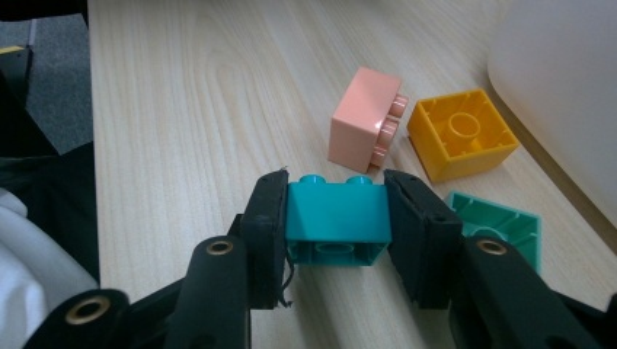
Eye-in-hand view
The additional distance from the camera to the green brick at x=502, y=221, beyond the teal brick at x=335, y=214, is 0.021 metres.
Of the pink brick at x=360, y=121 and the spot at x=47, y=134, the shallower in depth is the pink brick at x=360, y=121.
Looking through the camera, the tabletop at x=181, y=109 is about 0.165 metres away.
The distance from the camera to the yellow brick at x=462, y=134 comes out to 0.138 metres.
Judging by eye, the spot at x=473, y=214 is 0.117 metres from the camera.
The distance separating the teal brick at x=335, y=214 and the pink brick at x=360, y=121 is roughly 0.044 metres.
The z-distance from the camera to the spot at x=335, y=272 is 0.124 metres.
